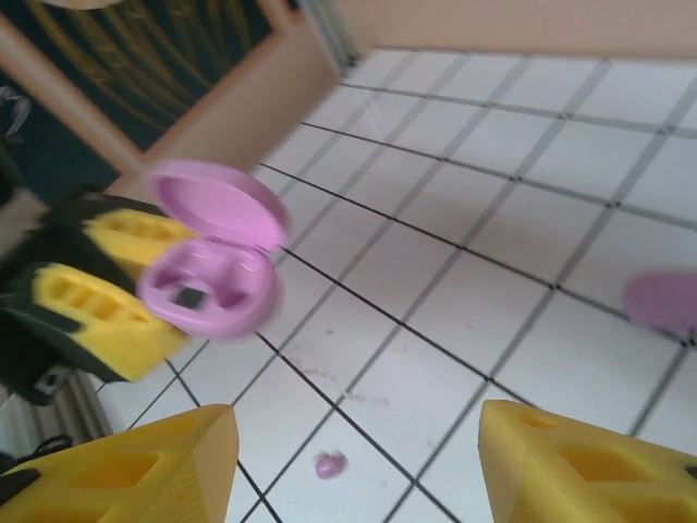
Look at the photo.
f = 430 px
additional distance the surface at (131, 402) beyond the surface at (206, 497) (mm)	444
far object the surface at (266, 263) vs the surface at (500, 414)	surface at (266, 263)
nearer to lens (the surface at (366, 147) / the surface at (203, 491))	surface at (203, 491)
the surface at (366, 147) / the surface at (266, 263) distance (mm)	479
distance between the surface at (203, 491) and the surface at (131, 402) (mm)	522
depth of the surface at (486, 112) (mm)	540
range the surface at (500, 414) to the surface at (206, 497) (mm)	56
